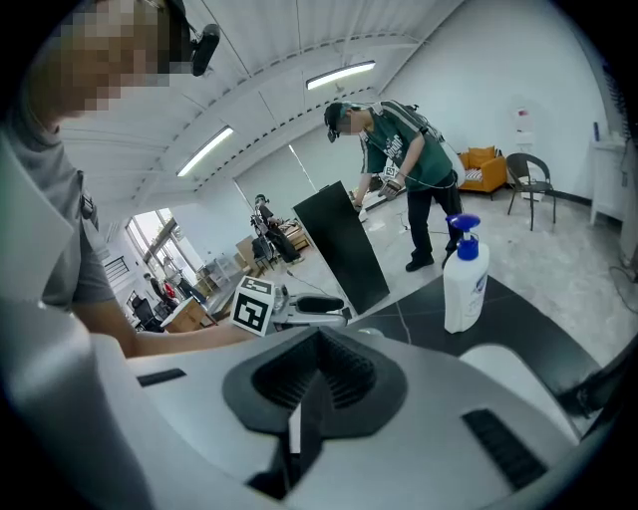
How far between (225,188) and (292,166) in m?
1.854

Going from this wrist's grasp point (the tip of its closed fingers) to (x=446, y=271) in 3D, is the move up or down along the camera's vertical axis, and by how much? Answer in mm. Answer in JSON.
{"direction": "up", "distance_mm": 27}

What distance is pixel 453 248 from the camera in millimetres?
1077

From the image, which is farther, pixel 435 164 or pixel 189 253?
pixel 189 253

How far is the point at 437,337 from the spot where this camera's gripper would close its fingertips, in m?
0.262

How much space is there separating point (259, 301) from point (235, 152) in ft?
13.388

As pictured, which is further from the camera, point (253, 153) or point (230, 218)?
point (230, 218)

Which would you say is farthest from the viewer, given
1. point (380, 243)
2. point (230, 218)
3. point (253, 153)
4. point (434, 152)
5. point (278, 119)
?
point (230, 218)

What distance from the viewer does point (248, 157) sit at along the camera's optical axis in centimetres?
322.1

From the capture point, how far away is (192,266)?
14.277 feet

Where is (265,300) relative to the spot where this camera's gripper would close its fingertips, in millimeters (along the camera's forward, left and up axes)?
(107, 72, -19)

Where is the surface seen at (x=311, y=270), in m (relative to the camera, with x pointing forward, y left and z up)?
(2.429, 0.114, -0.292)

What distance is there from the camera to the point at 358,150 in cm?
336.0

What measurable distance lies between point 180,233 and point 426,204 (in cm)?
627.1

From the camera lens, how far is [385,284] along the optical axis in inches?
46.39

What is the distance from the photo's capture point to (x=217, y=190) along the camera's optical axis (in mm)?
3417

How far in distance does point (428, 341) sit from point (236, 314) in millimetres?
333

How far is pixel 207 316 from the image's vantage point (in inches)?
80.40

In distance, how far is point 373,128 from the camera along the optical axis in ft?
2.591

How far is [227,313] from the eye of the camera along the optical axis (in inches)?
96.28

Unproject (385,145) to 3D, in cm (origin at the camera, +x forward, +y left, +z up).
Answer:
(82.8, -44.2, 70.6)

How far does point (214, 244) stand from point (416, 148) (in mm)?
4761

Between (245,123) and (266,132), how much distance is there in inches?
35.52

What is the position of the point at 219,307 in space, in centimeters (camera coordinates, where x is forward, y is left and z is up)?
(247.2, 187.1, -104.2)

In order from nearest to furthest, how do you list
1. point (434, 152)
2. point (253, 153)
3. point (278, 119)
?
point (434, 152) → point (278, 119) → point (253, 153)

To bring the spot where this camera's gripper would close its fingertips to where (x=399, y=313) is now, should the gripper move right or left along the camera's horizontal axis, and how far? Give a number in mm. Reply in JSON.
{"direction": "right", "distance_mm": 185}
